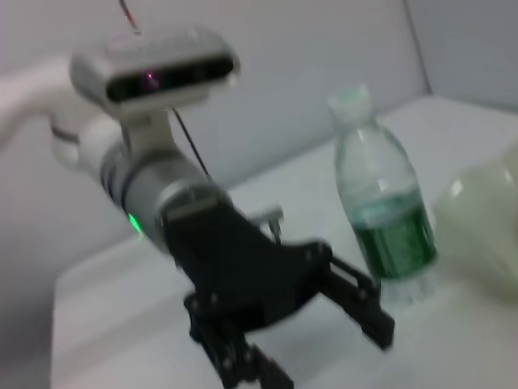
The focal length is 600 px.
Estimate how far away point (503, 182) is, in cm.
52.8
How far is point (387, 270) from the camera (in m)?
0.464
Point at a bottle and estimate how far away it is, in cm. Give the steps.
Location: (378, 184)
Opposite edges: (346, 92), (416, 301)
Size in the image = sqrt((416 - 346)^2 + (301 - 92)^2) = 220 px
Physical size ≈ 17.2 cm
Distance = focal length * physical size / size in the image = 600 * 17.2 / 220 = 46.9 cm
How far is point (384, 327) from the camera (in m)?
0.323
